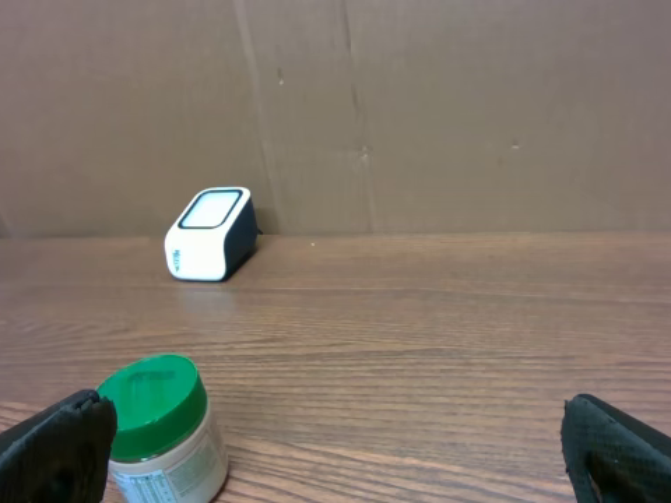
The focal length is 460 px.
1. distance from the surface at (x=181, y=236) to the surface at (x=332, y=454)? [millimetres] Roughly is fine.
368mm
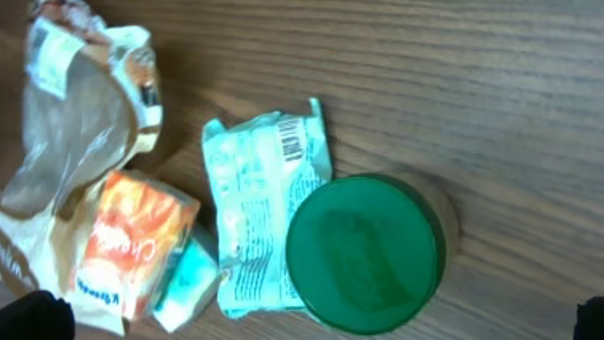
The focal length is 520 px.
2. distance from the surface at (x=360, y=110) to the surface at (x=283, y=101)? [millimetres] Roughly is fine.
49mm
